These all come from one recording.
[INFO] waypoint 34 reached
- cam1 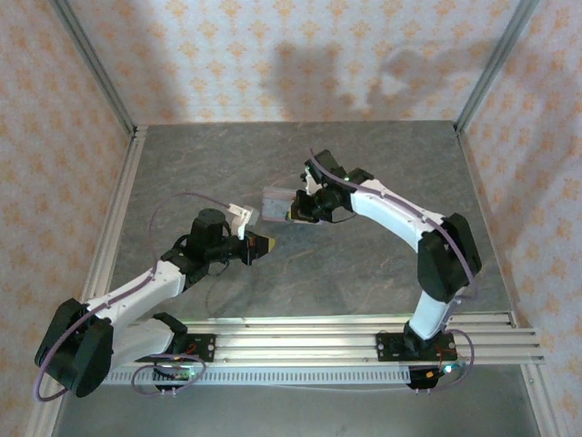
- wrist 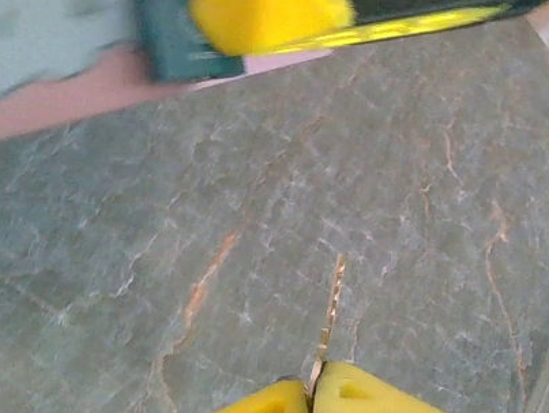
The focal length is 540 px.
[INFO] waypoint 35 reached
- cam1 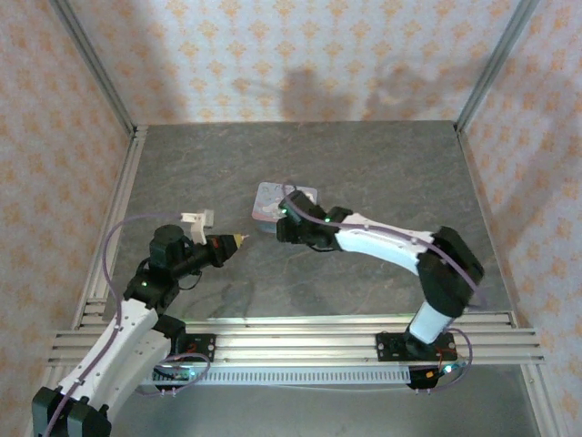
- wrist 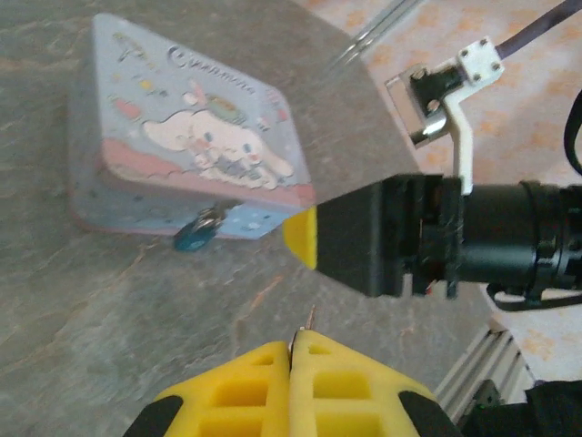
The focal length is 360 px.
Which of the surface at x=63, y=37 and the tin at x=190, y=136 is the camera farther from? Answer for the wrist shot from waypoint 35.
The surface at x=63, y=37.
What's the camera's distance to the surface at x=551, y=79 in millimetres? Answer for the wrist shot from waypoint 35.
Roughly 651 mm from the viewpoint.
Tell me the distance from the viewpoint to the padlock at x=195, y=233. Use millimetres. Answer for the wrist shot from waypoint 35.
267 mm, roughly.
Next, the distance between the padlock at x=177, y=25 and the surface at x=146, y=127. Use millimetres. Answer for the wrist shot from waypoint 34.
Roughly 145 mm.
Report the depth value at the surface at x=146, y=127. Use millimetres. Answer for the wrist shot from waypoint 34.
263 mm, roughly.
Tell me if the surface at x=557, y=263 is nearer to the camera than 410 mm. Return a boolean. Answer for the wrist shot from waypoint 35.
true
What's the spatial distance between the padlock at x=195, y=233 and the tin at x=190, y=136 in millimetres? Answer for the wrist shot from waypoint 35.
The distance is about 71 mm.
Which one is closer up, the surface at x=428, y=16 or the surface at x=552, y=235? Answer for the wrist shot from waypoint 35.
The closer one is the surface at x=552, y=235.
